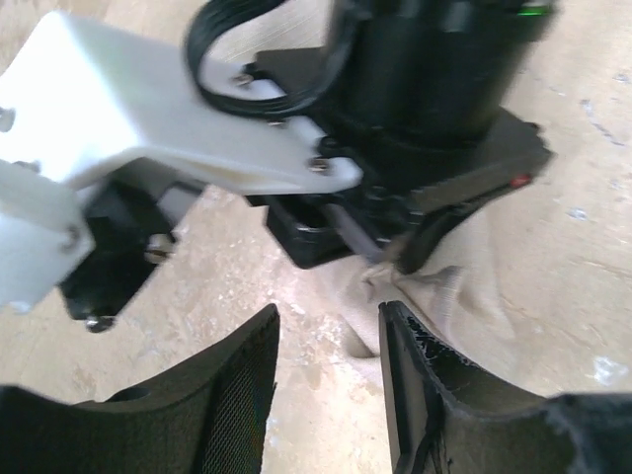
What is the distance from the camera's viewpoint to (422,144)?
4.55 inches

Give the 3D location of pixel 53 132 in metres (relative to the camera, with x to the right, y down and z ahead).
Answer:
(-0.052, -0.021, 0.089)

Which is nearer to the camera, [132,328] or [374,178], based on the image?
[374,178]

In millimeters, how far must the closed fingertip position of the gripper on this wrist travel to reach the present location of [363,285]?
86

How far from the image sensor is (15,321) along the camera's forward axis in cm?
30.8

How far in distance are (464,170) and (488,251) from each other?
0.119 m

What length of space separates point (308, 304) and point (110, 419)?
20.3cm

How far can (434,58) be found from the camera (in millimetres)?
99

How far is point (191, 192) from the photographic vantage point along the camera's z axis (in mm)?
97

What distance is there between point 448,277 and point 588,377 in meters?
0.104

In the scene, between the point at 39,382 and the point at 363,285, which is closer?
the point at 363,285

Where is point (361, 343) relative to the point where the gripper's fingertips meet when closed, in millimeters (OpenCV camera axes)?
(20, 35, 96)

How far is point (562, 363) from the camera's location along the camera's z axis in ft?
0.705

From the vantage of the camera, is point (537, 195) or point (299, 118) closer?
point (299, 118)

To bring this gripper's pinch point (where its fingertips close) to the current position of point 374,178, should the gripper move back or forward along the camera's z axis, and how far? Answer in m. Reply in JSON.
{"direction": "back", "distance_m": 0.044}

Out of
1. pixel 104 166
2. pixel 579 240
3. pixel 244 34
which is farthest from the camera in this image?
pixel 244 34

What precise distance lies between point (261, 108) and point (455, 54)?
0.162ft

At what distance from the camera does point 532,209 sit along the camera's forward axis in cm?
21.3

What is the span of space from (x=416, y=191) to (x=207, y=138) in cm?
5.0

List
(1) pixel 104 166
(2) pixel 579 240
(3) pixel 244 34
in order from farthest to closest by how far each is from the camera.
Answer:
(3) pixel 244 34 > (2) pixel 579 240 > (1) pixel 104 166

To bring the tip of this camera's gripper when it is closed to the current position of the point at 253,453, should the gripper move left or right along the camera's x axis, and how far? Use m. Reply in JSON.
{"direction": "left", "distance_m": 0.024}

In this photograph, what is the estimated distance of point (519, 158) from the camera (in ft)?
0.418

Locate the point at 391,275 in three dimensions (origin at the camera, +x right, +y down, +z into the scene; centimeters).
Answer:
(3.9, 1.9, 21.3)

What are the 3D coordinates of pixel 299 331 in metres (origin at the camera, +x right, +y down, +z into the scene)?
(-0.009, 0.056, 0.254)

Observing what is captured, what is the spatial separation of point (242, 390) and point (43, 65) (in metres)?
0.084

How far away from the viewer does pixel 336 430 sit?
0.253 m

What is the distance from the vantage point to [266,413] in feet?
0.417
